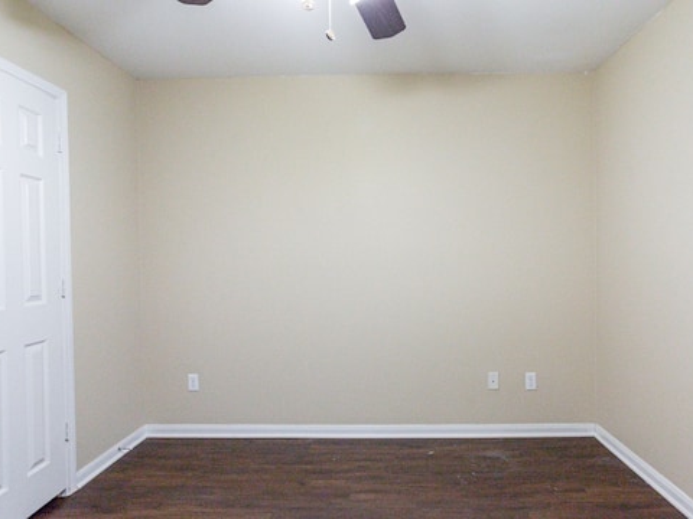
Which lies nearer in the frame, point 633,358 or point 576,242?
point 633,358

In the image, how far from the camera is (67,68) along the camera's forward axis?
275 cm

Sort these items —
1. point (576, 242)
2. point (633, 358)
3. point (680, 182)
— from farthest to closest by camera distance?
point (576, 242), point (633, 358), point (680, 182)

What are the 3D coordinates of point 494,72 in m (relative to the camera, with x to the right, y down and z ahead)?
(1.02, -1.28, 3.15)

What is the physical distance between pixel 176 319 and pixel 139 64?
5.66ft

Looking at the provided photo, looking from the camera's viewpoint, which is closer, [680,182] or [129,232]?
[680,182]

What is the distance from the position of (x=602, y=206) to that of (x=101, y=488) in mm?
3500

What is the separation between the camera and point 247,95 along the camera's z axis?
3.36 metres

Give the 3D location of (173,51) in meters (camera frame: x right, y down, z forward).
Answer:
(-1.04, -1.27, 2.97)

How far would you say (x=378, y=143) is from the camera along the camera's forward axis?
3252 millimetres

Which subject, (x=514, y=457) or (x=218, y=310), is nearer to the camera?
(x=514, y=457)

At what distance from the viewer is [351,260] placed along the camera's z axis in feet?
10.8

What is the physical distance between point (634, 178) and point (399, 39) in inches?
63.0

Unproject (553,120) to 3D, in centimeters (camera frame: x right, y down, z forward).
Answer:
(144, -96, 313)

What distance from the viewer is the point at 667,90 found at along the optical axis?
90.0 inches

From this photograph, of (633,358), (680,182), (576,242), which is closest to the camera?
(680,182)

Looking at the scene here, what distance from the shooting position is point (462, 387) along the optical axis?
323cm

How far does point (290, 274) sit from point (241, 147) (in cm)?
95

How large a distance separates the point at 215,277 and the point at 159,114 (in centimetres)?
122

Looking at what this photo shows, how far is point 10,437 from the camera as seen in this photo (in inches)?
91.2

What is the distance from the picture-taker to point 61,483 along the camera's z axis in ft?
8.62

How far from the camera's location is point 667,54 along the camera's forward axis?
7.48 feet

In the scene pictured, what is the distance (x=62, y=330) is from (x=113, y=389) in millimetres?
649
